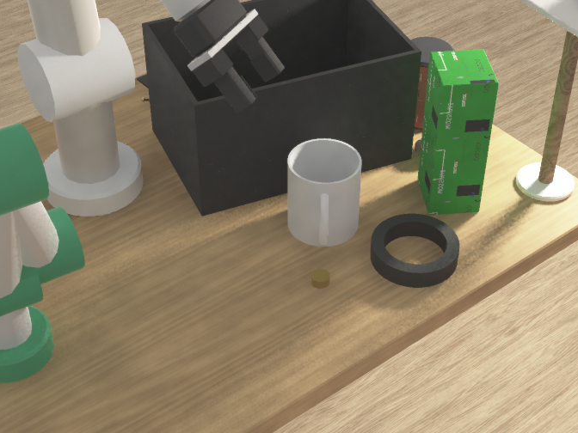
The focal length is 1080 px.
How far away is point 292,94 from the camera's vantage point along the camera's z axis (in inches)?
51.59

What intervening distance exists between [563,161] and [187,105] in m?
1.41

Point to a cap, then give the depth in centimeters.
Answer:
(320, 278), 127.0 centimeters

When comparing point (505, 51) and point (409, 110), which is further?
point (505, 51)

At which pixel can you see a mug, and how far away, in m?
(322, 202), 1.260 m

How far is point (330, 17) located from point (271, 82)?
12.3 centimetres

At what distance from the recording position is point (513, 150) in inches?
58.14

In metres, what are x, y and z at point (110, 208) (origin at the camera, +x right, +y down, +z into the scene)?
(-0.224, -0.010, 1.367)

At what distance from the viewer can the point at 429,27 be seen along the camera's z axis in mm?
2921

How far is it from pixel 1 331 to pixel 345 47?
2.193 feet

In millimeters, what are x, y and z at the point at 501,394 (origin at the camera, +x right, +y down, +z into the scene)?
(386, 324, 1958)

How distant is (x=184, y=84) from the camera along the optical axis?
50.93 inches

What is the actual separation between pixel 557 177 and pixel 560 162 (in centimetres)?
109.1

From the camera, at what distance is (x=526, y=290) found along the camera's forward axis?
7.087 feet

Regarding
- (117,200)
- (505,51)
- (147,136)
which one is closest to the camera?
(117,200)

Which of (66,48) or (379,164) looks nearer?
(66,48)

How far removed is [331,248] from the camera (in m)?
1.33

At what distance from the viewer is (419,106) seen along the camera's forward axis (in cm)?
148.4

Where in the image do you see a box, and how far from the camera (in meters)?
[456,131], 1.289 meters

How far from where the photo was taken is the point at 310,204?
1.29 m
